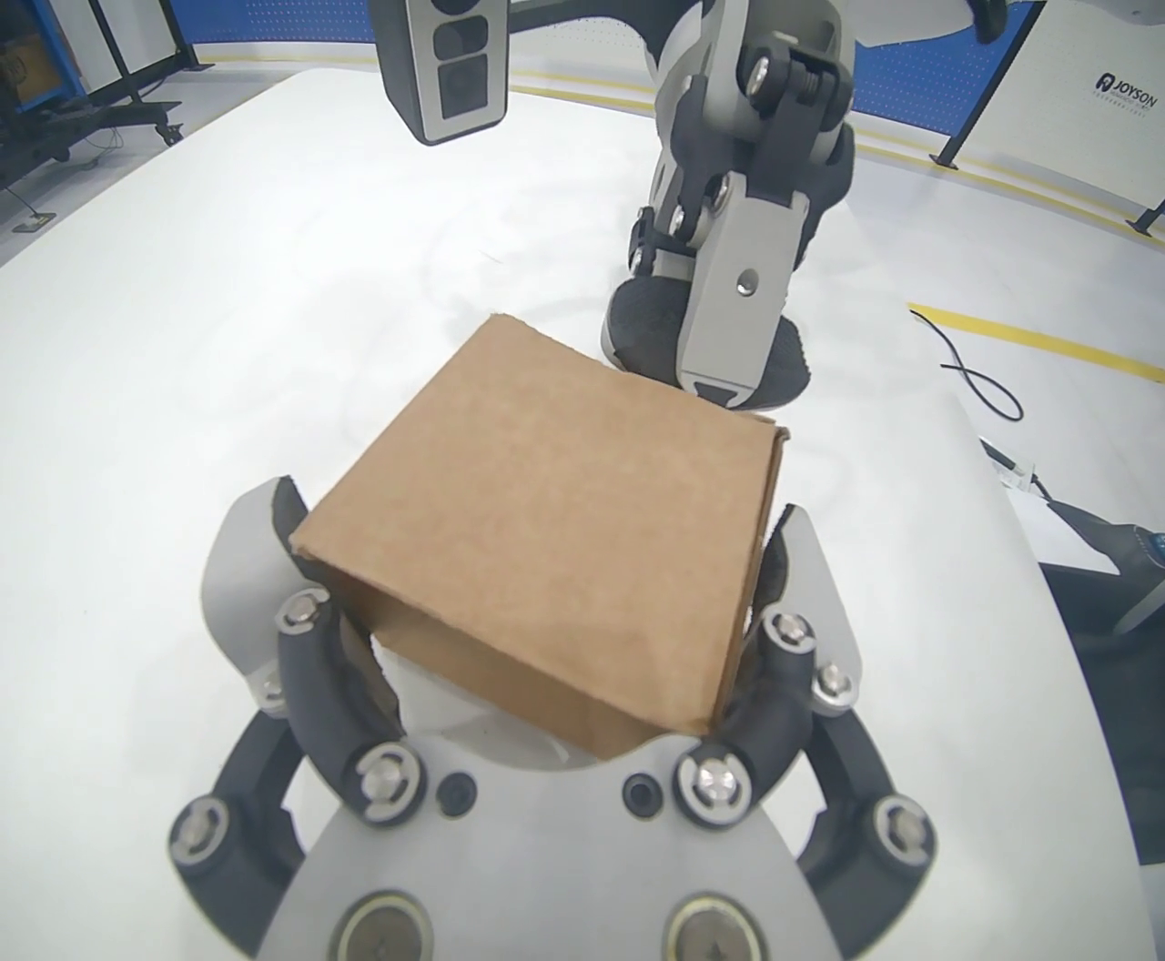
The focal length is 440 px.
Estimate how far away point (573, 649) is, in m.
0.071
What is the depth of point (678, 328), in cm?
12.4
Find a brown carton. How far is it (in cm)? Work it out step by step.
Position in the image: (552, 531)
Edges: (377, 439), (743, 618)
Apparent span = √((743 − 377)² + (618 − 439)²) = 407 px
Actual span ≈ 8.1 cm
Depth = focal length × actual span ÷ apparent span = 440 × 8.1 ÷ 407 = 8.8 cm
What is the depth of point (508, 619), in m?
0.073
